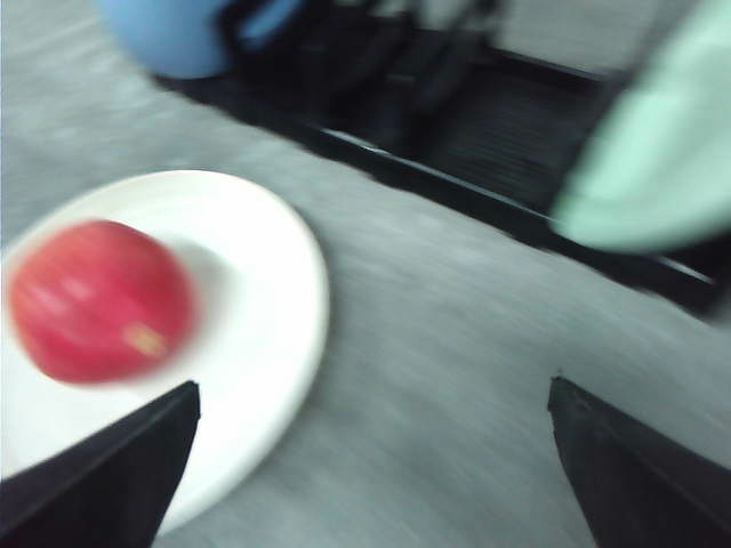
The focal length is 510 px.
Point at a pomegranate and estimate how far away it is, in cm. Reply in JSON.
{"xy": [103, 299], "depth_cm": 21.7}
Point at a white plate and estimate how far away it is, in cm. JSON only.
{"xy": [252, 256], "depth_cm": 29.2}
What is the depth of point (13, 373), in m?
0.276
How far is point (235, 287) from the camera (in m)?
0.289
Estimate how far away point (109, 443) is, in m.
0.092
